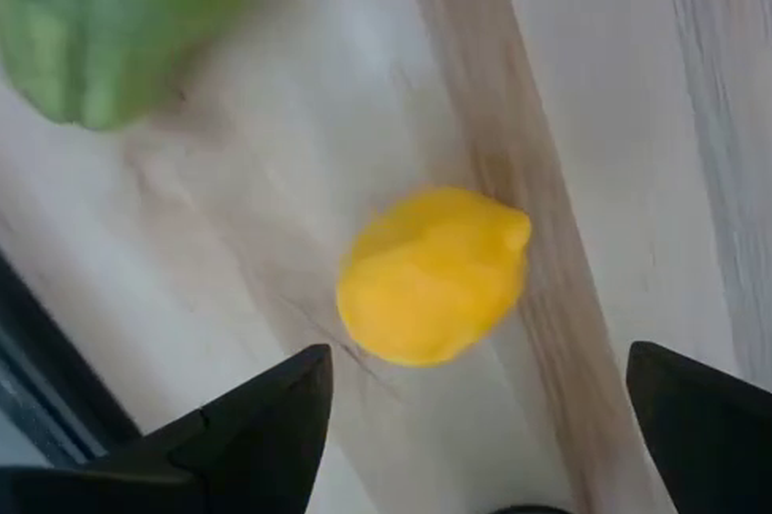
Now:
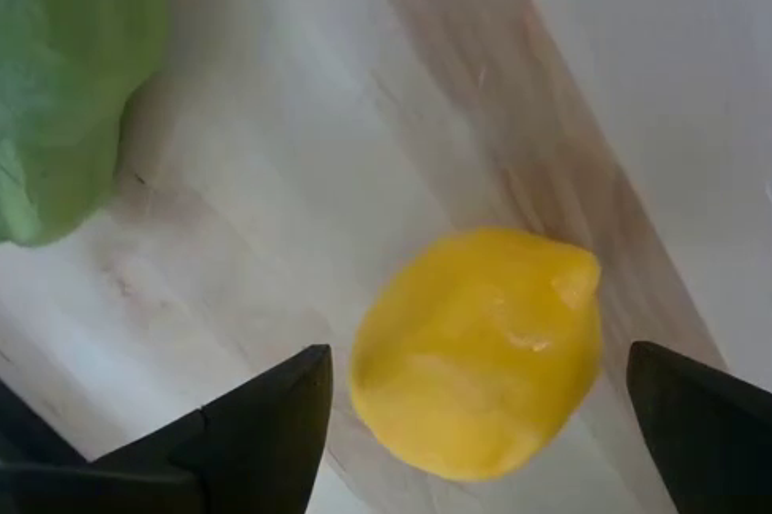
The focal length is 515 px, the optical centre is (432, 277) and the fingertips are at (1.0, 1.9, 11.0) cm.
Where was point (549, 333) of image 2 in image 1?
[493, 267]
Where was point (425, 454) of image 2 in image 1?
[383, 342]
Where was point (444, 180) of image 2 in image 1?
[431, 147]
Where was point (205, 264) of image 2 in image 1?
[221, 175]
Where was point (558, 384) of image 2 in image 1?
[490, 304]
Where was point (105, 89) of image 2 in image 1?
[200, 22]
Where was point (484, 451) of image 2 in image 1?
[429, 344]
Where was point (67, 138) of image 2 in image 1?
[159, 50]
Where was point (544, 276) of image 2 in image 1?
[496, 227]
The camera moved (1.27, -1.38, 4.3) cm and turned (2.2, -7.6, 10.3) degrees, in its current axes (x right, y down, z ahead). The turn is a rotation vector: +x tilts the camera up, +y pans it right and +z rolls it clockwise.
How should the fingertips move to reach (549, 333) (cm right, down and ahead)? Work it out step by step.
In image 1: (493, 267)
Lens distortion: small
Corrected for the turn = (493, 267) rotated by (-2.2, 7.6, -10.3) degrees = (562, 269)
Shift in y = 269 - 333 = -64 px
Pixels from centre = 269 - 277 = -8 px
Depth = (focal length × move down - pixels from centre × move ahead) / shift = (515 × (-1.38) - (-8) × 4.3) / (-64) = (-710.7 - (-34.4)) / (-64) = -676.3 / (-64) = 10.6 cm
Right of the camera = (x - centre x) × depth / focal length = (549 - 432) × 10.6 / 515 = 2.4 cm
Down from the camera = (y - centre y) × depth / focal length = (333 - 277) × 10.6 / 515 = 1.2 cm
Offset = (right, down, depth) - fingertips = (2.4, 1.2, 10.6) - (1.0, 1.9, 11.0) = (1.4, -0.7, -0.4) cm
Between the fingers? yes
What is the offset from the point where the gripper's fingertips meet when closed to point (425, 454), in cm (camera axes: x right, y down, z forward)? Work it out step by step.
In image 1: (383, 342)
Lens distortion: small
Corrected for the turn = (383, 342) rotated by (-2.2, 7.6, -10.3) degrees = (465, 364)
Shift in y = 364 - 454 = -90 px
Pixels from centre = 364 - 277 = 87 px
Depth = (focal length × move down - pixels from centre × move ahead) / shift = (515 × (-1.38) - 87 × 4.3) / (-90) = (-710.7 - 374.1) / (-90) = -1084.8 / (-90) = 12.1 cm
Right of the camera = (x - centre x) × depth / focal length = (425 - 432) × 12.1 / 515 = -0.2 cm
Down from the camera = (y - centre y) × depth / focal length = (454 - 277) × 12.1 / 515 = 4.2 cm
Offset = (right, down, depth) - fingertips = (-0.2, 4.2, 12.1) - (1.0, 1.9, 11.0) = (-1.2, 2.3, 1.1) cm
Between the fingers? no
